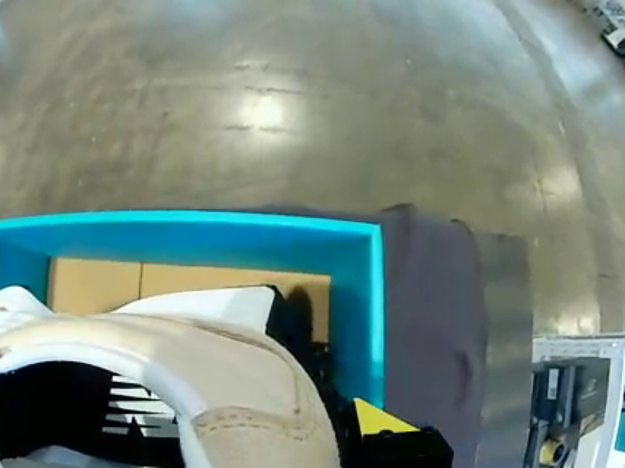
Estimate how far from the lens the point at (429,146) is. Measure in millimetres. About 1451 mm
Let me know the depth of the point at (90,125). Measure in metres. About 1.19 m
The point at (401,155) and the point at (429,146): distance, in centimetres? About 19 cm
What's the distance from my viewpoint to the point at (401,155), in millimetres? About 1400 mm
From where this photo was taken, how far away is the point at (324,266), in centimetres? About 30 cm
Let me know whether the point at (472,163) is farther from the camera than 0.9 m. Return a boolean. True
